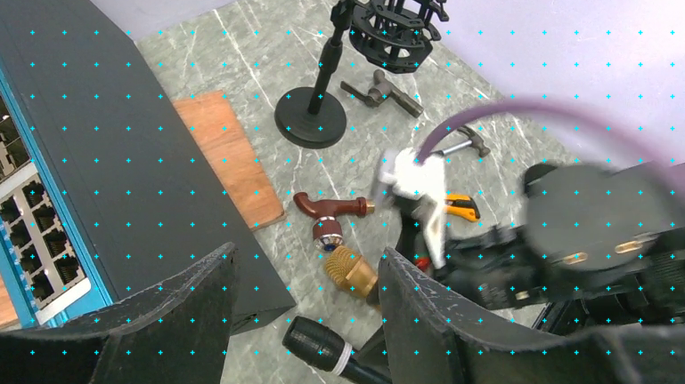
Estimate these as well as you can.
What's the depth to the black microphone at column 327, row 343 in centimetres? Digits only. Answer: 41.0
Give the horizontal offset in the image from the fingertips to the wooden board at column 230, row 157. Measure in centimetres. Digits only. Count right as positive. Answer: -12.4
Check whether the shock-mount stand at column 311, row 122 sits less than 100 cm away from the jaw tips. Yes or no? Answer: Yes.
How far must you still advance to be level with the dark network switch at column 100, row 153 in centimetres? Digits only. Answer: 8.9
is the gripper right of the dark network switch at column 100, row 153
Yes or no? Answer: Yes.
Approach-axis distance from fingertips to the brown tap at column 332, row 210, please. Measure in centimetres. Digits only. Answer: 23.8
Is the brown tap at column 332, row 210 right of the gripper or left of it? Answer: right
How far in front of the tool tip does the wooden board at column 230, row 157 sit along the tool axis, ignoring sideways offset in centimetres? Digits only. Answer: 29.7
